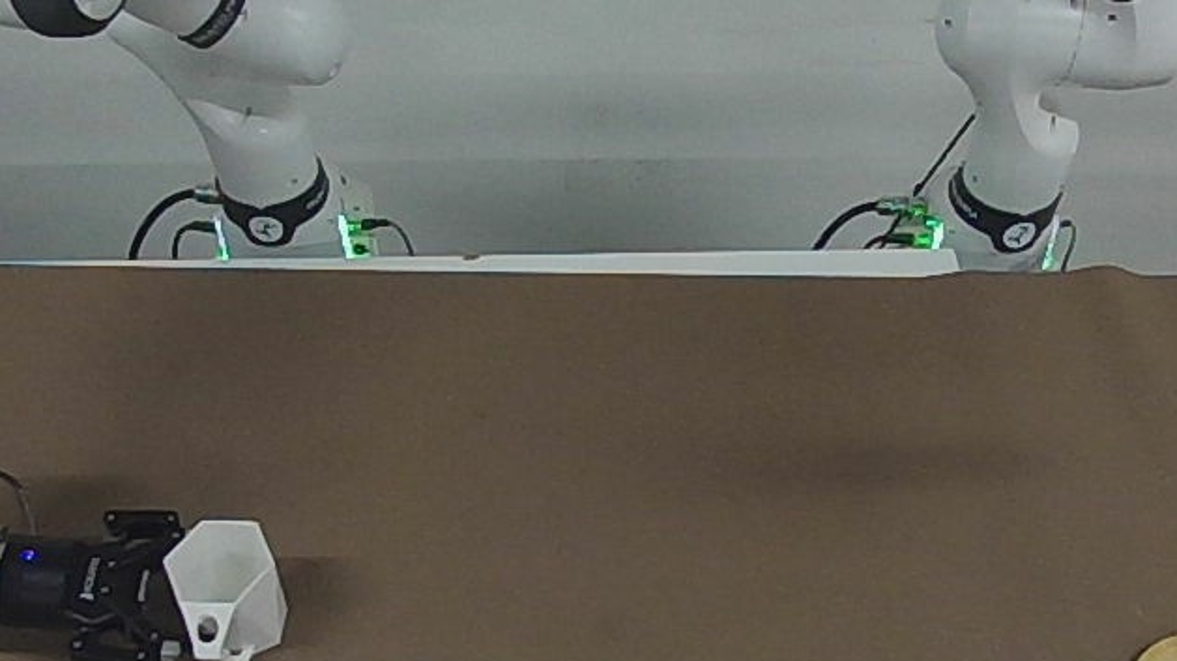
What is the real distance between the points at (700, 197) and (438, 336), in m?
0.89
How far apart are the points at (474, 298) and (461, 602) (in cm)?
37.0
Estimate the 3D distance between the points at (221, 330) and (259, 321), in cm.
3.9
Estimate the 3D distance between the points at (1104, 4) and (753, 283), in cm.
42.3
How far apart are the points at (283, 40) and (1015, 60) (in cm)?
70.2
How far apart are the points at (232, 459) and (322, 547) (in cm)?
14.0
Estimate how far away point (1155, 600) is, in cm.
101.5
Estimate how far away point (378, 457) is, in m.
1.10
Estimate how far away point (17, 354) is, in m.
1.17
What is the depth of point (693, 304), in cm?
122.3
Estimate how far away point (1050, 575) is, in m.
1.03
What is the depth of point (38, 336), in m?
1.18
